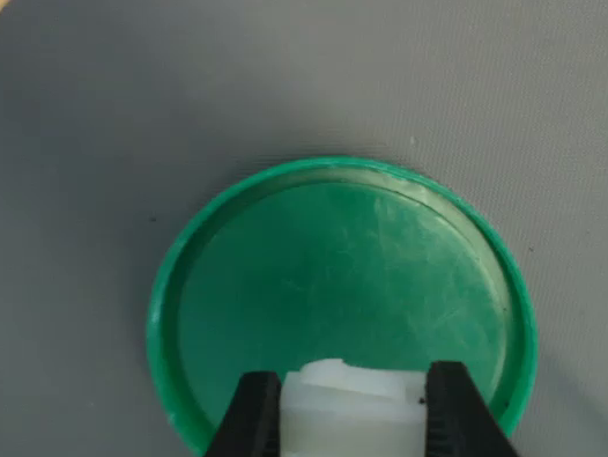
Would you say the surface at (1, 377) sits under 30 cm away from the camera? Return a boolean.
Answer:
True
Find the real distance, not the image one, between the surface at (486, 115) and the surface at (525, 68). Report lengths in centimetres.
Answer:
About 1.4 cm.
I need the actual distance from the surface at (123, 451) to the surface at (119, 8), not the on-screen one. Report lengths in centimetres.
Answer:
About 11.7 cm.
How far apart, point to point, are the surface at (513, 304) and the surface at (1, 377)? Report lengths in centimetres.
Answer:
About 13.7 cm.
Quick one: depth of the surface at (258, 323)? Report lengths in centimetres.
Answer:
About 18.1 cm.
